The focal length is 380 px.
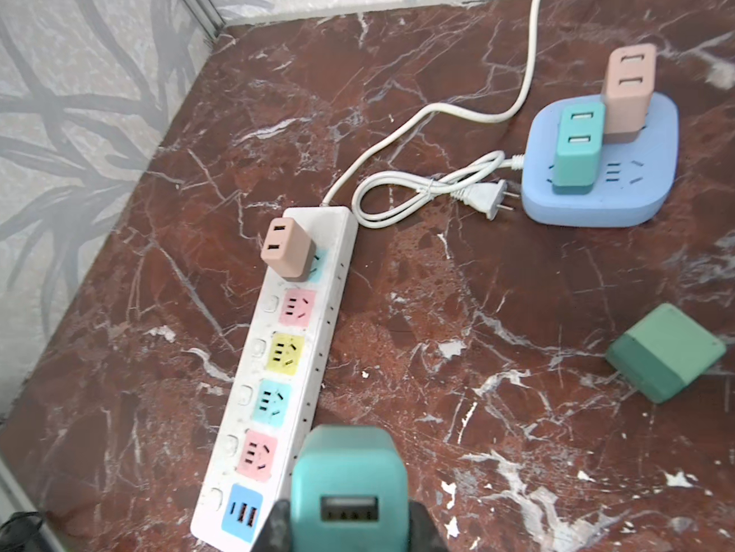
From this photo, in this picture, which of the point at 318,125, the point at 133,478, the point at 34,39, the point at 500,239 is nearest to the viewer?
the point at 500,239

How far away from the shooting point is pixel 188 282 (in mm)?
463

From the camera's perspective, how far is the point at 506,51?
0.419 m

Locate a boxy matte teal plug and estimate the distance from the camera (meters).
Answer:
(347, 482), 0.080 meters

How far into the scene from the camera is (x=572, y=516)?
249 mm

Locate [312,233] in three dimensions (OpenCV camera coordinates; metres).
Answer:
(-0.057, -0.038, 0.379)

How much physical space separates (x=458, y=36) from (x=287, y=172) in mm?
243

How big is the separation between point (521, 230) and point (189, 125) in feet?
1.714

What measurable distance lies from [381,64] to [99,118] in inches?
18.24

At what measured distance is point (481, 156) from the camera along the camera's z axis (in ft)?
1.196

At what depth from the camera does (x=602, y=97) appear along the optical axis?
0.284m

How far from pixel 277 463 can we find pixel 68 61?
24.75 inches

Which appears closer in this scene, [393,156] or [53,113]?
[393,156]

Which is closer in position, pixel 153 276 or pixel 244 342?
pixel 244 342

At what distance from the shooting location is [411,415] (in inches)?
12.15

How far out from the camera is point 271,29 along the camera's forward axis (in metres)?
0.609

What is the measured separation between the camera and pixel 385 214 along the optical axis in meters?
0.389

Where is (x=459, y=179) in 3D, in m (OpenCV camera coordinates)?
(0.087, -0.085, 0.376)
